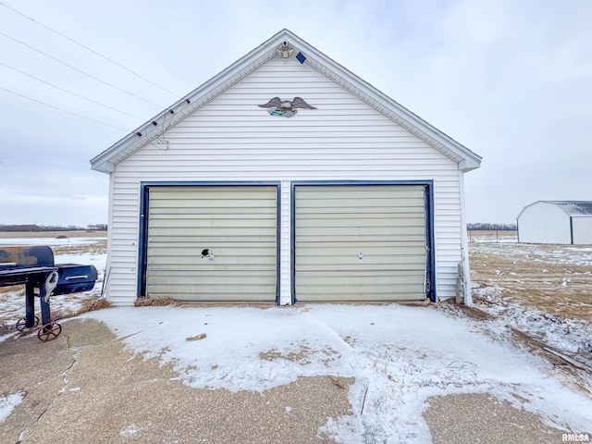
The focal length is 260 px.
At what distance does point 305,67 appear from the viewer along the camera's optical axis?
20.2 feet

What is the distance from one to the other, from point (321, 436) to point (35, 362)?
3.83 meters

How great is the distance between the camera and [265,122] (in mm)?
6082

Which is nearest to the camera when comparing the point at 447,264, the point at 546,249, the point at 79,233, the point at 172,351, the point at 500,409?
the point at 500,409

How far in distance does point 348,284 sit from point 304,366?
3.02 metres

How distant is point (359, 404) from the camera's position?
8.16ft

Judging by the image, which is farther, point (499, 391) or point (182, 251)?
point (182, 251)

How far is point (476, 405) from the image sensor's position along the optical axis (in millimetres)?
2523

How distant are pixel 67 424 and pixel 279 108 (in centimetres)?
613

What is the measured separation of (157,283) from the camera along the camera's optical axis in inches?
235

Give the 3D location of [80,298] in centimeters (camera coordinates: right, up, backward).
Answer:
(-559, -198, -666)

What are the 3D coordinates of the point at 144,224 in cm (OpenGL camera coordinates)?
(-353, -5, -598)

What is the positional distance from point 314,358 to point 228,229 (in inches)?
142

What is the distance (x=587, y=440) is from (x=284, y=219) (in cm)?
502

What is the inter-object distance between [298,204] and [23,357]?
507 centimetres

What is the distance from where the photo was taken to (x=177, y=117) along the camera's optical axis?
5969mm

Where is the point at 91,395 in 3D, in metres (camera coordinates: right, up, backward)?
(-2.16, -1.83, -2.70)

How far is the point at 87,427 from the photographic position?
2238mm

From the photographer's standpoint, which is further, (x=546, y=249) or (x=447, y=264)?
(x=546, y=249)

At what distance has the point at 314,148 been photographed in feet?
19.8

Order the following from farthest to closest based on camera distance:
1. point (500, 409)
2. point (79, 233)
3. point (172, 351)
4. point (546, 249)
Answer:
point (79, 233) → point (546, 249) → point (172, 351) → point (500, 409)

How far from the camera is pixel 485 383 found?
9.48 ft
